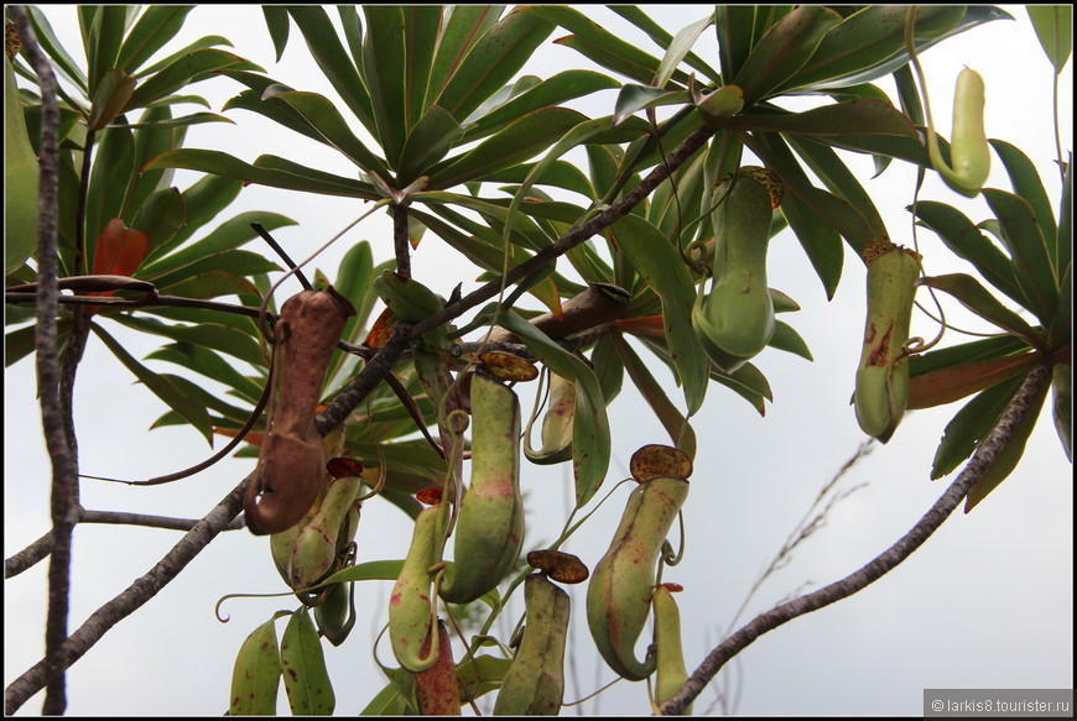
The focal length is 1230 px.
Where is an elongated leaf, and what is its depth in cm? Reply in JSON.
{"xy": [265, 173], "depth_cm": 81.8}
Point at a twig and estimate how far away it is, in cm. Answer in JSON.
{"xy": [879, 560], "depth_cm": 70.5}
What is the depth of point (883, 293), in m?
0.74
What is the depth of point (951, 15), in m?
0.72
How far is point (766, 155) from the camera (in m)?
0.79
